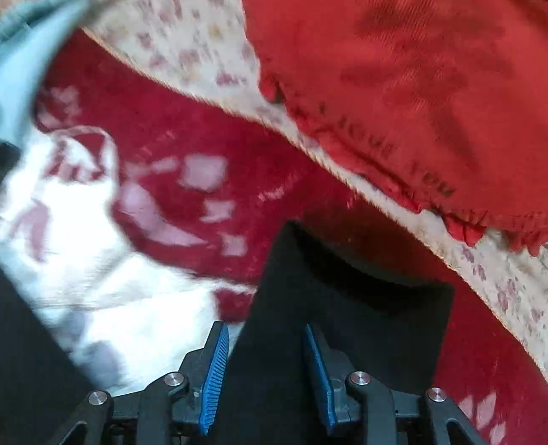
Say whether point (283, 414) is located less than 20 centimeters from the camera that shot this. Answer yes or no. yes
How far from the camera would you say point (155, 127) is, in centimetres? 19.5 centimeters
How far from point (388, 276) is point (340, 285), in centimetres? 3.0 centimeters
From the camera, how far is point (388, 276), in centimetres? 13.7 centimeters
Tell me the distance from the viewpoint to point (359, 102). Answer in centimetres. 16.6 centimeters
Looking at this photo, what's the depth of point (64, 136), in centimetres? 19.5 centimeters
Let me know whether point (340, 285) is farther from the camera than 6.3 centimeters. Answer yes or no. yes
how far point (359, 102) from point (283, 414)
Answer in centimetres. 19.3 centimeters
